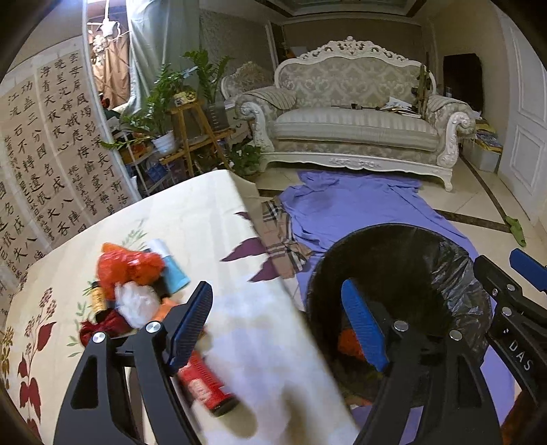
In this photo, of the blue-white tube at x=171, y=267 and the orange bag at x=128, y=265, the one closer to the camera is the orange bag.
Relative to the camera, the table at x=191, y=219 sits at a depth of 0.287 m.
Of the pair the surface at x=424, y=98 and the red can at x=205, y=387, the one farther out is the surface at x=424, y=98.
